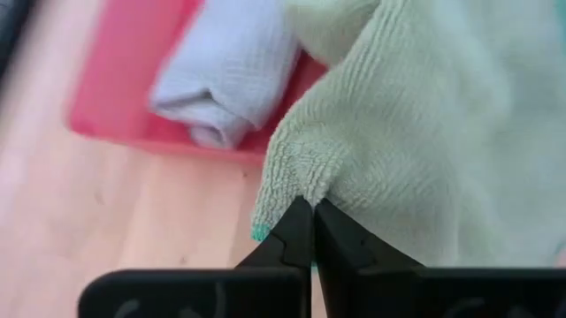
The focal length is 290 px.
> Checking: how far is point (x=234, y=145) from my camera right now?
Roughly 23 centimetres from the viewpoint.
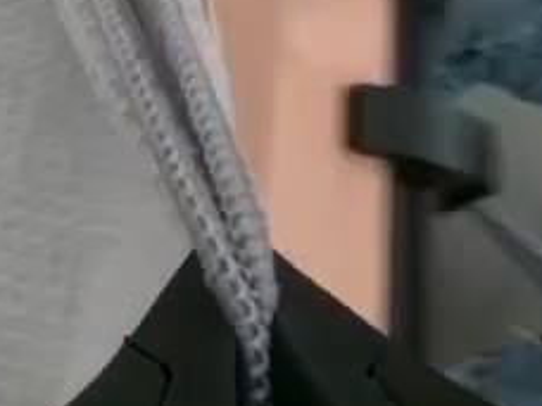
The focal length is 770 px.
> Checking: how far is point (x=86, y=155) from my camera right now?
Roughly 23 centimetres from the viewpoint.
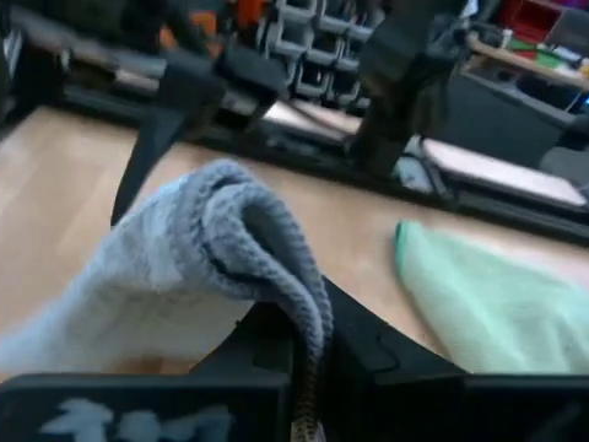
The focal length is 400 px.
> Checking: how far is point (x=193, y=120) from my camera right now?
Roughly 20 centimetres from the viewpoint.
